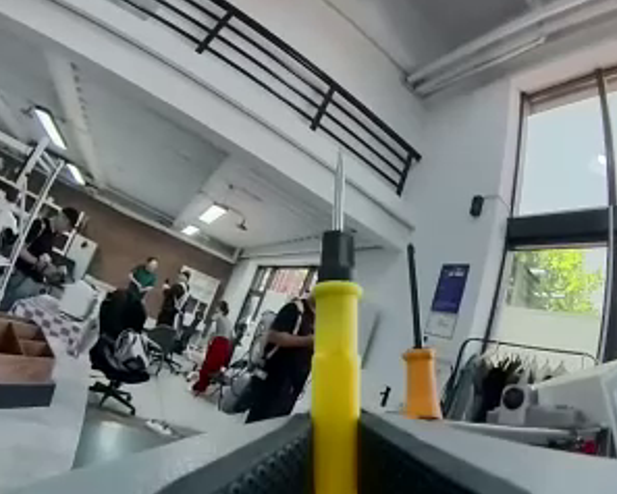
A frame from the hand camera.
**please estimate depth for the surface at [44, 254]
A rough figure will do.**
The depth of the surface at [44, 254] is 2.5 m.

**How much distance separates the camera from the surface at [316, 57]? A rough figure will do.**
The range from the camera to the surface at [316, 57] is 3.4 m.

**the depth at the surface at [520, 61]? A rough figure will do.**
Seen from the camera, the surface at [520, 61] lies at a depth of 3.0 m.

